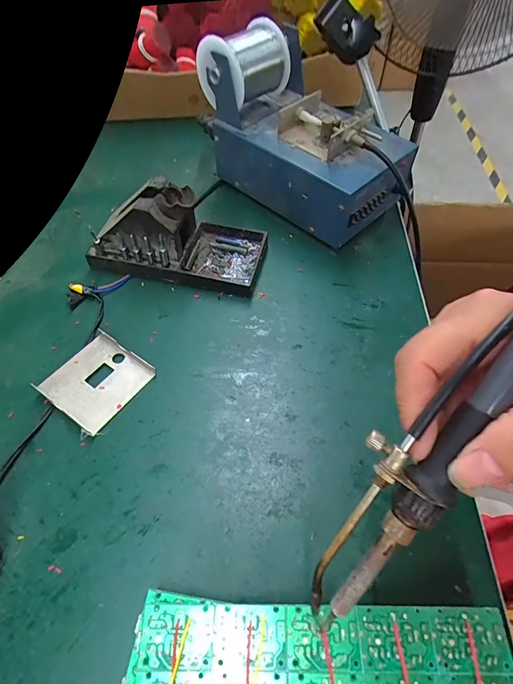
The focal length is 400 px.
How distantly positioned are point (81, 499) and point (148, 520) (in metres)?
0.05

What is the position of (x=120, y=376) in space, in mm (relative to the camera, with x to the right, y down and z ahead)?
(-111, 28, 324)

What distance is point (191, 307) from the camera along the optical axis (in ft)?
1.21

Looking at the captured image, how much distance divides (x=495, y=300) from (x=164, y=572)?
0.780 feet

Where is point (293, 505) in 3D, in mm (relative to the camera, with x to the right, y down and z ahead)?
(25, 110, 269)

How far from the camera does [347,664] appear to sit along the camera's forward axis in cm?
18.8

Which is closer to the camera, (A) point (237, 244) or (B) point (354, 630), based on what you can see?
(B) point (354, 630)

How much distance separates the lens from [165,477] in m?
0.28

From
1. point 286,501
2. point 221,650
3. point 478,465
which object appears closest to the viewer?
point 478,465

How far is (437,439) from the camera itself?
0.16m

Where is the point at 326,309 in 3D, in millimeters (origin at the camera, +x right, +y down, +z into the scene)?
(65, -30, 370)

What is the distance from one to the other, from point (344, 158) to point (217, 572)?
1.216 feet

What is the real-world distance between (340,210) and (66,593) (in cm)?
36.2

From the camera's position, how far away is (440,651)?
0.19 meters

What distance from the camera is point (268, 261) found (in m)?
0.40

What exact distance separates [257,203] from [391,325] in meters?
0.21

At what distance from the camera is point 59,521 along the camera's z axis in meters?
0.26

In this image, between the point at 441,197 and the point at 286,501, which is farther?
the point at 441,197

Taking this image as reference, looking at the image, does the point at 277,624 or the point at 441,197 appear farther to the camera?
the point at 441,197

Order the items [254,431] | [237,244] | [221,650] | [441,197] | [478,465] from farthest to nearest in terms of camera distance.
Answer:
[441,197] → [237,244] → [254,431] → [221,650] → [478,465]

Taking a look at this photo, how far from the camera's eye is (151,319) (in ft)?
1.18

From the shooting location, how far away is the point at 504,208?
74.0 centimetres

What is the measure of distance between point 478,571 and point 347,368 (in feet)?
0.52
